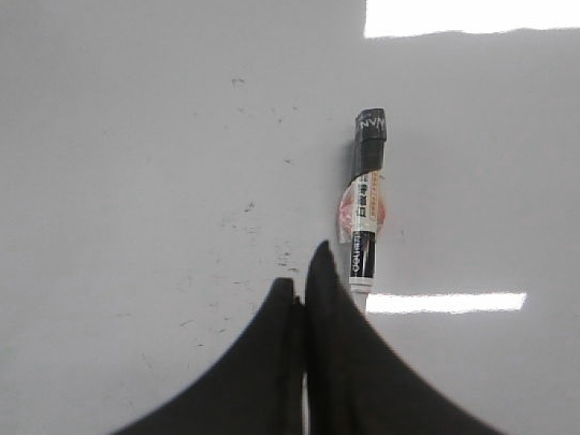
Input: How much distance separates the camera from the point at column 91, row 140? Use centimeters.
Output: ~36.4 centimeters.
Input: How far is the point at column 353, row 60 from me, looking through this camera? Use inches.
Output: ~14.5 inches.
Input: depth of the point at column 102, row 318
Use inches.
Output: ~13.4 inches.
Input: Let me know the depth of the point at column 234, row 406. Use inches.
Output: ~2.7 inches.
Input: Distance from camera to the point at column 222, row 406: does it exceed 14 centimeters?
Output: Nope.
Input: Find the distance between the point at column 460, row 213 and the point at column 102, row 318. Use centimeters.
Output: ~23.8 centimeters.
